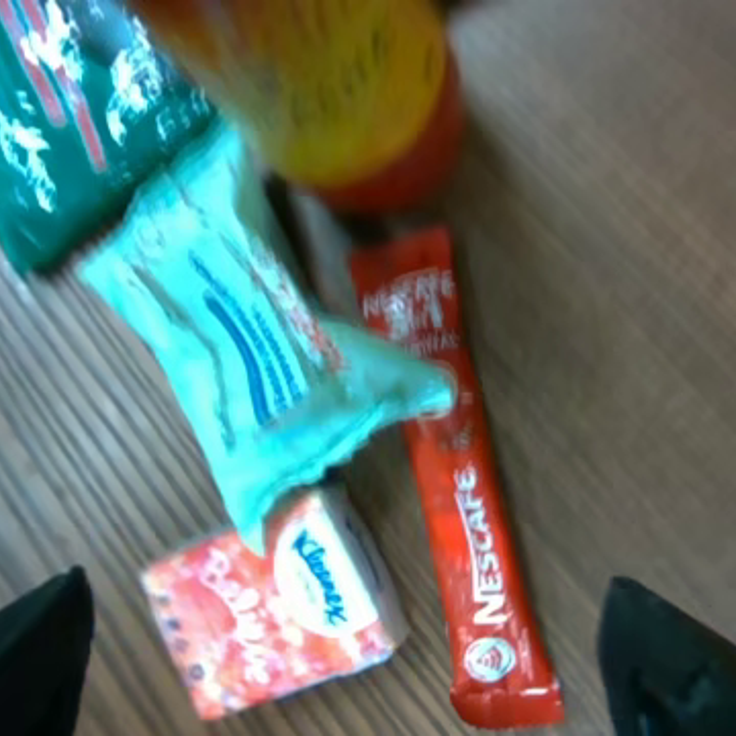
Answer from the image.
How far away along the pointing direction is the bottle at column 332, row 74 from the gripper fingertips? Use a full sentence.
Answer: In the pointing direction, the distance still to close between the jaws and the bottle at column 332, row 74 is 81 millimeters.
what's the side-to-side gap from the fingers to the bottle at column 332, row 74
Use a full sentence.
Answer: The left/right gap between the gripper fingers and the bottle at column 332, row 74 measures 3 millimeters to the left.
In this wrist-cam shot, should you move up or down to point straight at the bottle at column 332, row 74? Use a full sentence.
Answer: The gripper, to aim squarely at the bottle at column 332, row 74, must move in the image up.
